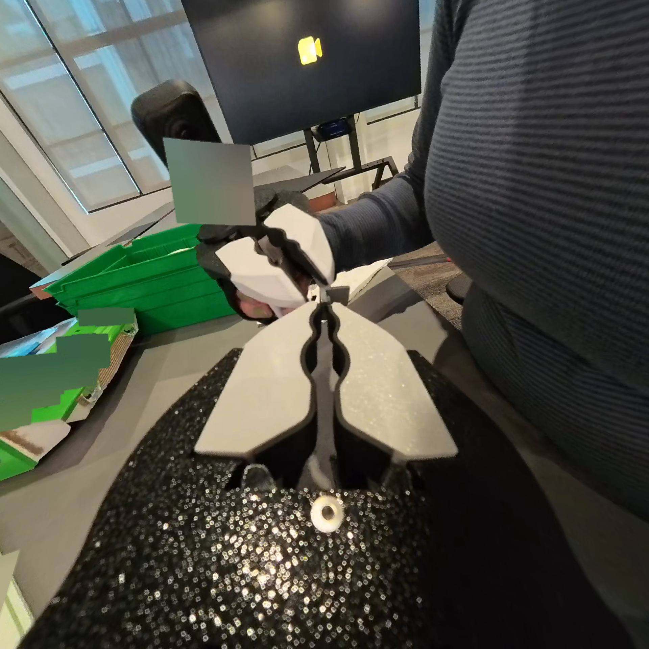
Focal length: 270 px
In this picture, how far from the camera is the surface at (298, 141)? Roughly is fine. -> approx. 337 centimetres
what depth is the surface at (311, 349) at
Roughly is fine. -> approx. 10 centimetres
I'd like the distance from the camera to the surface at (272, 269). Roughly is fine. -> approx. 16 centimetres
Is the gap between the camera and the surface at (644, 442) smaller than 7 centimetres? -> no
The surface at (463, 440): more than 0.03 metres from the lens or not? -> yes
